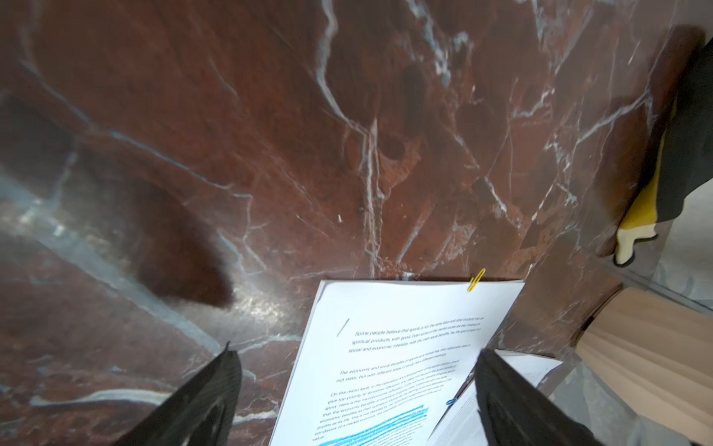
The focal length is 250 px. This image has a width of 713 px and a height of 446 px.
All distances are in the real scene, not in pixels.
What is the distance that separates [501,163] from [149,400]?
20.9 cm

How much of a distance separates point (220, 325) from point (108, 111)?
82 mm

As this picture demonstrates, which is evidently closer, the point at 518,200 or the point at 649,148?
the point at 518,200

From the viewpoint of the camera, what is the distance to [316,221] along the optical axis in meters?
0.109

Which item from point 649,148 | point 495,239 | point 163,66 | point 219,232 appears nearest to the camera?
point 163,66

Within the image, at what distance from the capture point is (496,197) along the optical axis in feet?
0.532

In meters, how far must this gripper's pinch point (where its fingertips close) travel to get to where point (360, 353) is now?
0.077

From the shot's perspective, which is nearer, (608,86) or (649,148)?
(608,86)

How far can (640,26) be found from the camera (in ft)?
0.509

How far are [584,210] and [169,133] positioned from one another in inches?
12.38

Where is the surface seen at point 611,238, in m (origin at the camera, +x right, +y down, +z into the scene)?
(0.316, 0.019, 0.308)

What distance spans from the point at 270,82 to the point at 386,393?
22.1 cm

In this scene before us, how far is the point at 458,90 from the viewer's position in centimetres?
11.4

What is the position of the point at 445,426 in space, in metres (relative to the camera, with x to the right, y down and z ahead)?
(0.116, 0.247, 0.322)

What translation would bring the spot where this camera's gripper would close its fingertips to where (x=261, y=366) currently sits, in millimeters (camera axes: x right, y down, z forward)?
(-49, 20, 35)

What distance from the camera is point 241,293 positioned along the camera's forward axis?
107 mm

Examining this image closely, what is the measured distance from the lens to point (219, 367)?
84 mm

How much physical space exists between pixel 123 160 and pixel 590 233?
0.373m

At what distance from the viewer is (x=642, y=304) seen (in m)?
0.415

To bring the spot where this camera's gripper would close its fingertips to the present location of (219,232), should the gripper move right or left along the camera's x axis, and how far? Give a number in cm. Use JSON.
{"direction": "left", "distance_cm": 5.0}

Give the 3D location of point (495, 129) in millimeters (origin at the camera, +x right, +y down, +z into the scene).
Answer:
(76, -47, 136)

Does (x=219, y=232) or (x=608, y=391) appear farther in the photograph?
(x=608, y=391)

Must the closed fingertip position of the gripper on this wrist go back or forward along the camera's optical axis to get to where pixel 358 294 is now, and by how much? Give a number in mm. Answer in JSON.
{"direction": "forward", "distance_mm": 45}

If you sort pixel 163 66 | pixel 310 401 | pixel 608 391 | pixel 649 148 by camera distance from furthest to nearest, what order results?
pixel 608 391 > pixel 649 148 > pixel 310 401 > pixel 163 66

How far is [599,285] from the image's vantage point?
0.378 m

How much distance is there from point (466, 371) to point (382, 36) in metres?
0.303

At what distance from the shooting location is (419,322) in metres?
0.180
